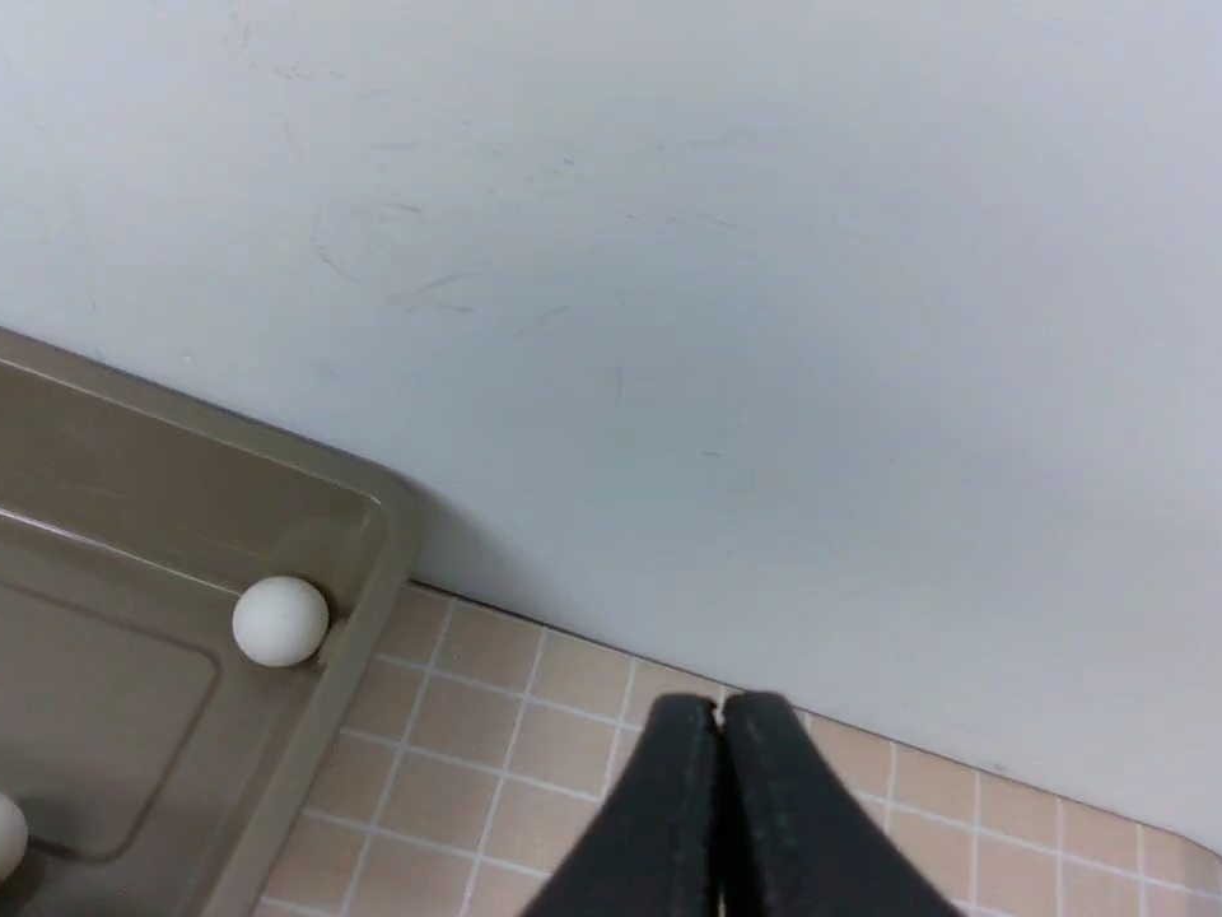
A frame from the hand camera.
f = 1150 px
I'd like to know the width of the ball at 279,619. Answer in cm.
3.9 cm
